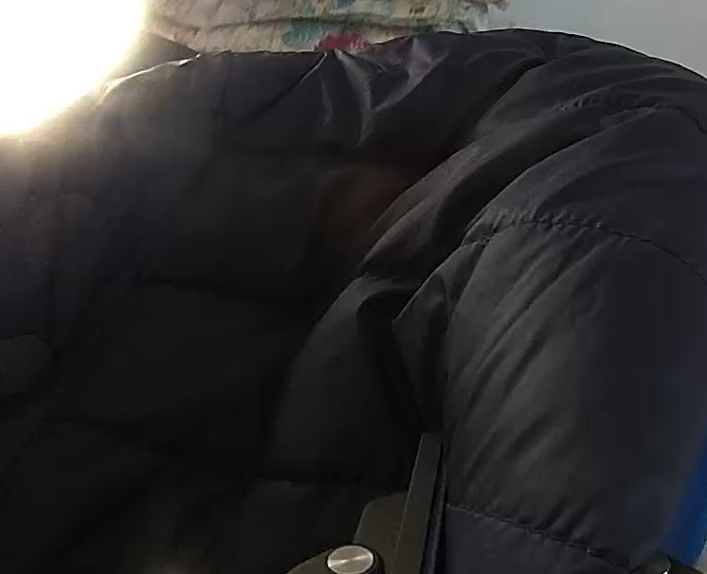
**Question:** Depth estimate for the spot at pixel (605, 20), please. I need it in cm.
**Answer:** The distance between the lens and the spot at pixel (605, 20) is 119.3cm.

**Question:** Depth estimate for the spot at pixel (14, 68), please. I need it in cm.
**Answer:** The distance between the lens and the spot at pixel (14, 68) is 45.9cm.

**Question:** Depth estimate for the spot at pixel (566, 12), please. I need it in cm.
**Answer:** The distance between the lens and the spot at pixel (566, 12) is 121.3cm.

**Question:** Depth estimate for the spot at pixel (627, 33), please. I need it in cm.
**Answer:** The distance between the lens and the spot at pixel (627, 33) is 119.4cm.

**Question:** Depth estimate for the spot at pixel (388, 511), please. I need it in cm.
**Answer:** The distance between the lens and the spot at pixel (388, 511) is 9.2cm.

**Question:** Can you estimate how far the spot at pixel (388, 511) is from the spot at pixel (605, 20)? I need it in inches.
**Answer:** The segment joining the spot at pixel (605, 20) and the spot at pixel (388, 511) has a length of 55.7in.

